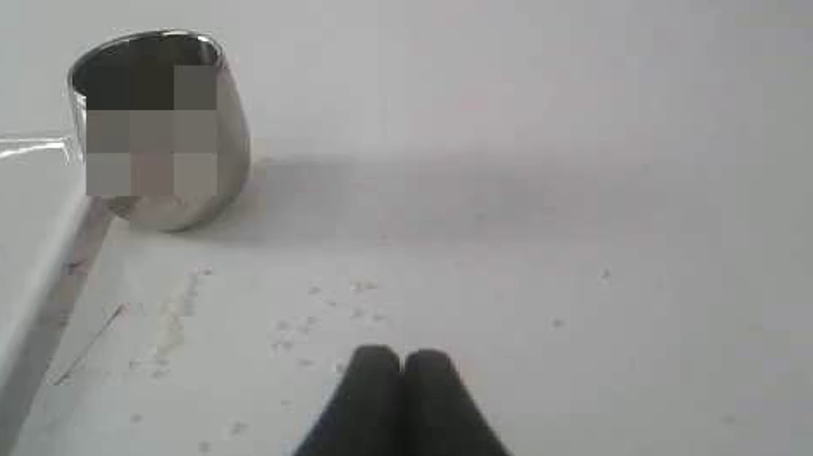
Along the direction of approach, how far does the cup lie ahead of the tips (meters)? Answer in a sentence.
For the fingertips to be even with the cup, the arm must advance 0.260 m.

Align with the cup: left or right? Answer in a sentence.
To line up with the cup, the gripper must shift left.

